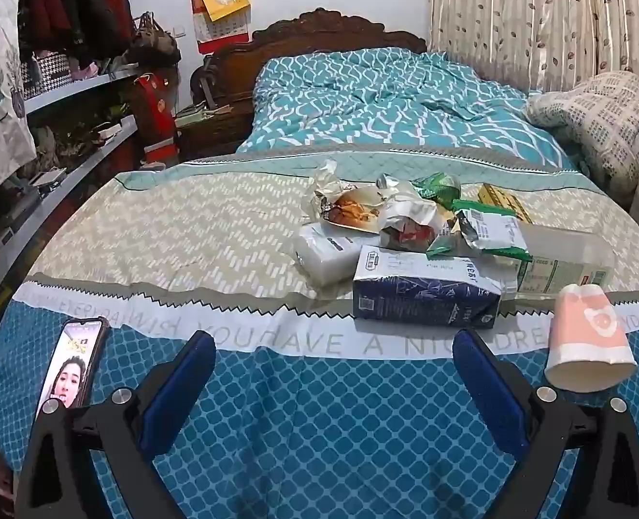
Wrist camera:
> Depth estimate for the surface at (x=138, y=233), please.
I'd say 39.3 cm.
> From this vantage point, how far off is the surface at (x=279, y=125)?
The surface at (x=279, y=125) sits about 79.0 cm away.
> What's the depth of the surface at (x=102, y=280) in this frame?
Depth: 31.1 cm.
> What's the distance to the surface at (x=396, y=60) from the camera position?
165.4 cm, roughly.
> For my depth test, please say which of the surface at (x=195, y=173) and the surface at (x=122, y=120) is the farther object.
The surface at (x=122, y=120) sits farther back.
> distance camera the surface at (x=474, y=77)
Maybe 140.0 cm.
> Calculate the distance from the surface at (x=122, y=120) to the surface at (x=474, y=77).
Looks like 218.5 cm.
